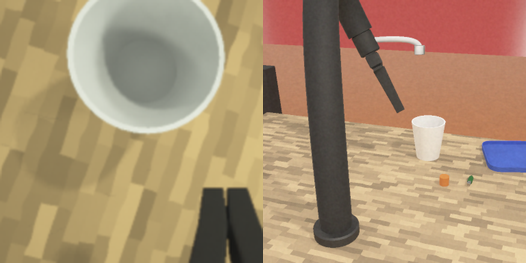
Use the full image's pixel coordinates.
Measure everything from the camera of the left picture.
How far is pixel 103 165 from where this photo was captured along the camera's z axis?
0.284m

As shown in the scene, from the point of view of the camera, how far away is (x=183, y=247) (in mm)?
290

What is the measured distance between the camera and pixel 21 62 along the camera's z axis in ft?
0.908

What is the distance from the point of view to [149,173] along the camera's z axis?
0.930 feet

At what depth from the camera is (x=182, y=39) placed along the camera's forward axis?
224mm
